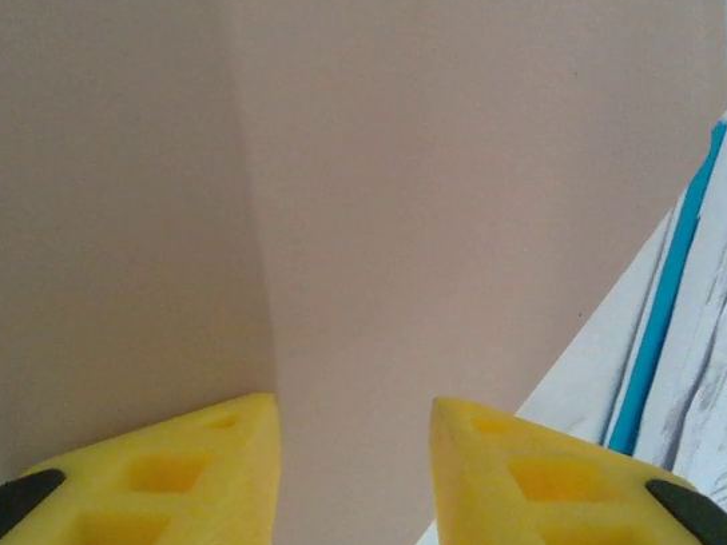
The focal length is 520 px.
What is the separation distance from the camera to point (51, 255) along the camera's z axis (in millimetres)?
67

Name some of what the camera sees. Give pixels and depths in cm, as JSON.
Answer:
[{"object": "folder", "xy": [393, 142], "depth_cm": 9.7}]

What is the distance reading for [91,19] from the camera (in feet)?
0.204

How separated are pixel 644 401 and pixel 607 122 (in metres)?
0.122

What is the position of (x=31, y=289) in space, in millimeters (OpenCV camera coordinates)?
(-43, 2, 66)

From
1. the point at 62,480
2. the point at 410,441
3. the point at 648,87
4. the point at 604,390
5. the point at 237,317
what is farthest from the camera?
the point at 604,390

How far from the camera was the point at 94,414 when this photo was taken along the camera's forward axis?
0.075 metres

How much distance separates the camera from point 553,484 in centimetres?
7.2

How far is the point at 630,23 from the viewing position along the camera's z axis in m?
0.133

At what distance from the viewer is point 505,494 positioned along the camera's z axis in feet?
0.201

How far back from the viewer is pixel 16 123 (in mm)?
61

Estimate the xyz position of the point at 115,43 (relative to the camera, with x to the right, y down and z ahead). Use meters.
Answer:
(-0.032, -0.029, 0.065)

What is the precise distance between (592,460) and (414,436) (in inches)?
2.31

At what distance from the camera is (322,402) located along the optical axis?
0.102 meters

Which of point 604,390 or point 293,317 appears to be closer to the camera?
point 293,317

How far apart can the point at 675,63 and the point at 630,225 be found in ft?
0.158

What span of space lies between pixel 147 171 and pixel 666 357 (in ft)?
0.682

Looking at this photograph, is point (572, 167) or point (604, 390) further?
point (604, 390)
